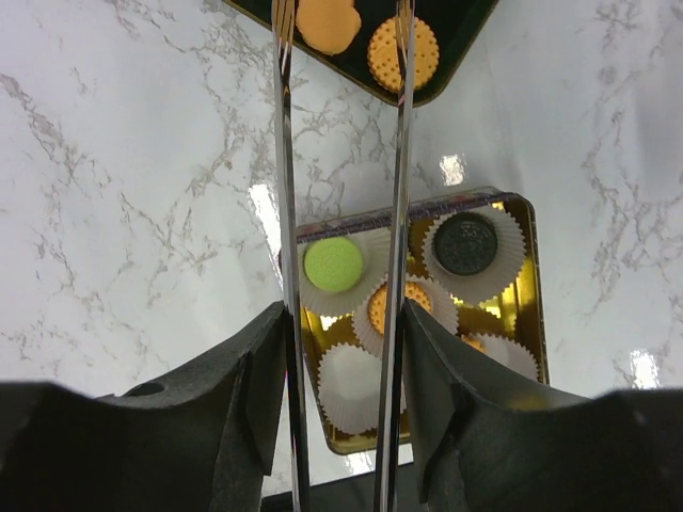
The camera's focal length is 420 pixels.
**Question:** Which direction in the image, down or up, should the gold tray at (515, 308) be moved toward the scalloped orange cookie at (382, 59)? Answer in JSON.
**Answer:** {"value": "up"}

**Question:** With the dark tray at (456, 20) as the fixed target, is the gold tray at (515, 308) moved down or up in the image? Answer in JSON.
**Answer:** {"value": "up"}

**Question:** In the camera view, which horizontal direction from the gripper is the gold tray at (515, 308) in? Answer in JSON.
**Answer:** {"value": "right"}

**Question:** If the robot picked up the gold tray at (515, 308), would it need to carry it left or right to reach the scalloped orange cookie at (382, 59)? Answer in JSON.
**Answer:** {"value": "left"}

